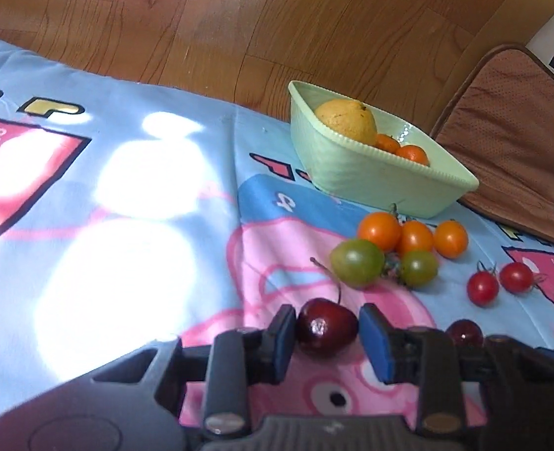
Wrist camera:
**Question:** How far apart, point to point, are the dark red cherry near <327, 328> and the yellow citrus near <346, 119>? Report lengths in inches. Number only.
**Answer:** 8.8

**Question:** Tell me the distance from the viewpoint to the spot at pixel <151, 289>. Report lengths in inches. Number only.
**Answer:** 6.3

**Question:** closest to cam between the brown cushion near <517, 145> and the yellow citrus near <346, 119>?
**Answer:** yellow citrus

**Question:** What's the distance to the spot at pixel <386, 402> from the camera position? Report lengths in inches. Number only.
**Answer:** 5.9

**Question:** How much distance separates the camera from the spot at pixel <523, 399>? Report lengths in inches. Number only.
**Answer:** 2.2

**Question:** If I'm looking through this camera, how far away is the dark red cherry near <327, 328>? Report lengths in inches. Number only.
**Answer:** 5.6

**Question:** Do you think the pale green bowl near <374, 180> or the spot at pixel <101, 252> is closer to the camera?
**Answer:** spot at pixel <101, 252>

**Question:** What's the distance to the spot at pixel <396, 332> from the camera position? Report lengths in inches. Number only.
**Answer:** 4.4

